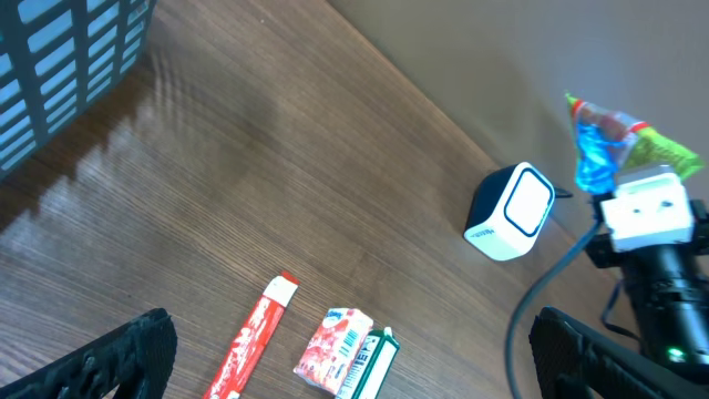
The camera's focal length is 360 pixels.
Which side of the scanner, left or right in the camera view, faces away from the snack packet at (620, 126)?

left

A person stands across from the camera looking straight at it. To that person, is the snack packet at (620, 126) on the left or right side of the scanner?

left

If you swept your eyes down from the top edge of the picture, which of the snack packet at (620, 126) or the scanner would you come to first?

the snack packet

